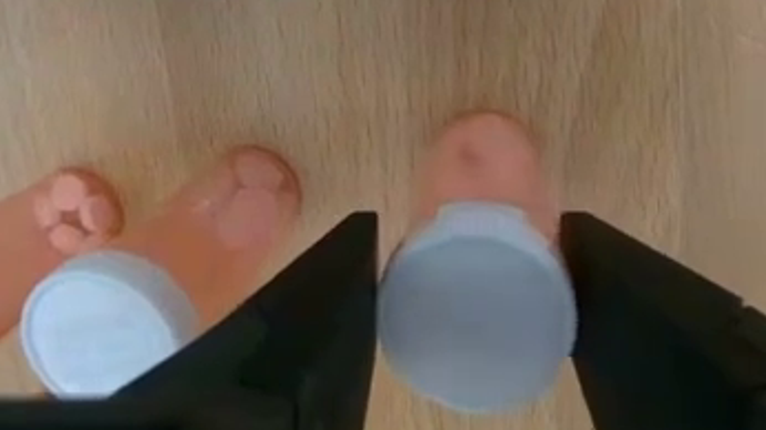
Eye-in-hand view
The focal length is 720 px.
From the image, the width of the white cap near (477, 313) is estimated at 2.6 cm.
The scene depth at the white cap near (477, 313) is 9.1 cm.
